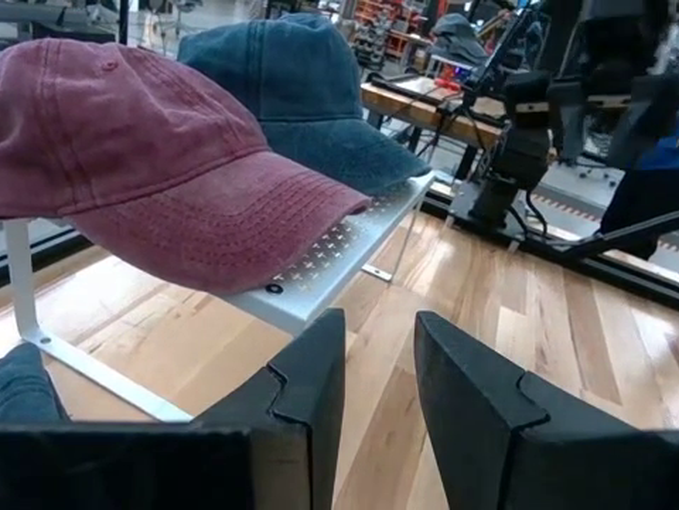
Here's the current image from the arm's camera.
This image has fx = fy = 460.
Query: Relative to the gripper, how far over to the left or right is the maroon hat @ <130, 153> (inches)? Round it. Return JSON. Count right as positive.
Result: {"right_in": -5}
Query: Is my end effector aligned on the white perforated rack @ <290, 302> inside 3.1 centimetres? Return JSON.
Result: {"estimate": false}
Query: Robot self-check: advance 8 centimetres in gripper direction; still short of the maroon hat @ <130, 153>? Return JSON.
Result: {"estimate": true}
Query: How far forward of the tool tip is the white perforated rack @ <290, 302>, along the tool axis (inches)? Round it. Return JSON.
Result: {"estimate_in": 5}
